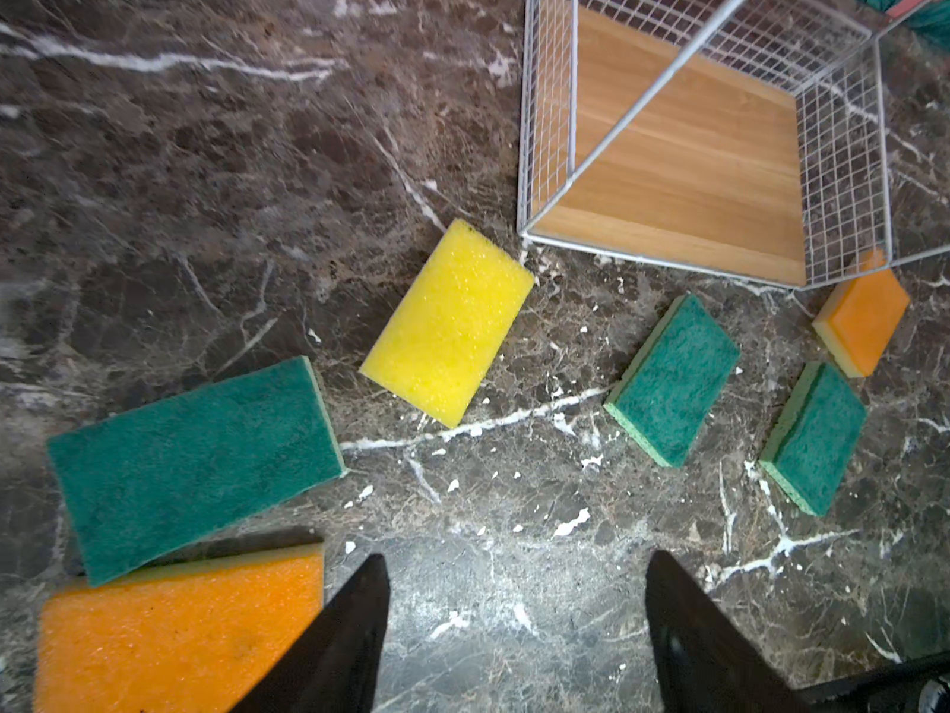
Rotate this picture by 180°. Which side is the yellow sponge seen at x=428, y=360 on relative to the green sponge seen at x=191, y=461, right or left?
(a) left
(b) right
a
If the photo is flipped horizontally, on which side of the green sponge seen at x=191, y=461 would the yellow sponge seen at x=428, y=360 appear: right or left?
(a) left
(b) right
a
